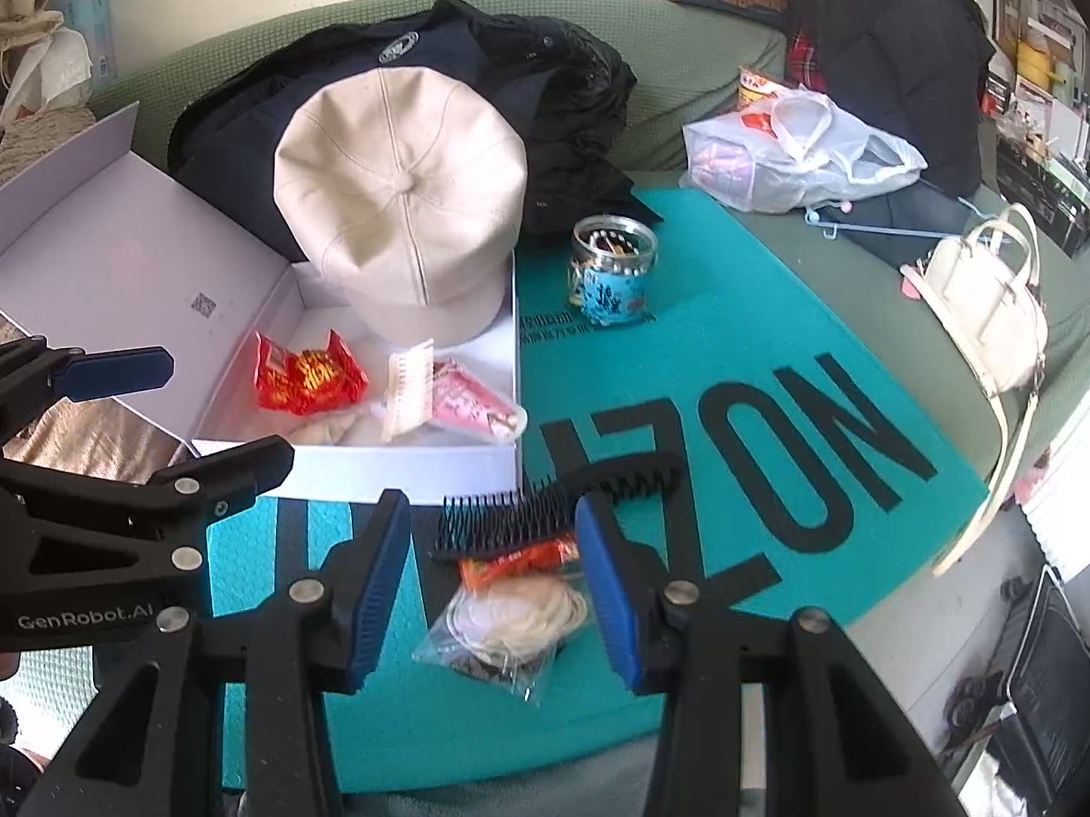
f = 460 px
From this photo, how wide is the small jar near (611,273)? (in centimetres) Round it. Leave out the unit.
7
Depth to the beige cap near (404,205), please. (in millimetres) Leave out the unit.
369
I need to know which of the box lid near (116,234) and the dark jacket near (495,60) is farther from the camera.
dark jacket
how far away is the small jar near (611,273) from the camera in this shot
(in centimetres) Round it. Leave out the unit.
38
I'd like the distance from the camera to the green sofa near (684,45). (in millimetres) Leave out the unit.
612
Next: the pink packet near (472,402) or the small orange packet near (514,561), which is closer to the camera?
small orange packet
